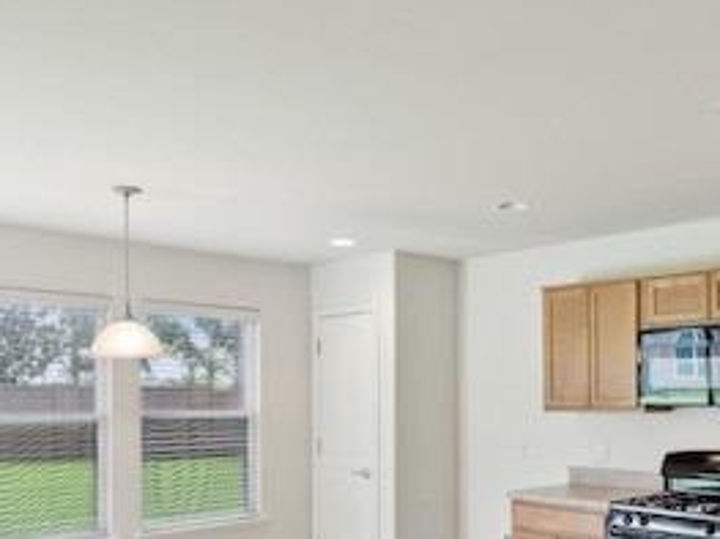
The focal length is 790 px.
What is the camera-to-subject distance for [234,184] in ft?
12.8

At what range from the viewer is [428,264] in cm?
575

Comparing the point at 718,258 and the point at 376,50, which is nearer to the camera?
the point at 376,50

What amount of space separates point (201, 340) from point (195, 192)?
1832 mm

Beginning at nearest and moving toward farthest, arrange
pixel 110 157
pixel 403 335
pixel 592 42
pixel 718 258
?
pixel 592 42, pixel 110 157, pixel 718 258, pixel 403 335

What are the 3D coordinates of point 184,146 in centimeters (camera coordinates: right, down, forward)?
(-68, -46, 336)

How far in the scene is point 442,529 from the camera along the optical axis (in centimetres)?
551

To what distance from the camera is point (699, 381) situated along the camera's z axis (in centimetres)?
409

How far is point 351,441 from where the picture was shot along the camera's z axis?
5695 millimetres

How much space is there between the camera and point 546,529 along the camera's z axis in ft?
14.5

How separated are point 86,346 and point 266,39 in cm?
330

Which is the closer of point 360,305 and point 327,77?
point 327,77

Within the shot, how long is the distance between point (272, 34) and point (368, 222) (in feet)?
7.70

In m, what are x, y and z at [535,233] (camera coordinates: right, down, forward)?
(1.10, -0.20, 4.94)

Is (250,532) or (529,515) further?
(250,532)

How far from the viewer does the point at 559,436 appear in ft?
16.7

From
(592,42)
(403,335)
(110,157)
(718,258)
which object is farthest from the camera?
(403,335)

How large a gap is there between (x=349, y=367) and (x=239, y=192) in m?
2.12

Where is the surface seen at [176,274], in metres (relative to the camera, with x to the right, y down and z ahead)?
(-1.21, 0.07, 5.52)

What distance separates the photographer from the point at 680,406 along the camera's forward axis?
432 cm

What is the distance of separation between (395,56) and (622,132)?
1078mm

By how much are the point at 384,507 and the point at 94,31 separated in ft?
12.6

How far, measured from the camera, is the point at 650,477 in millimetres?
4596
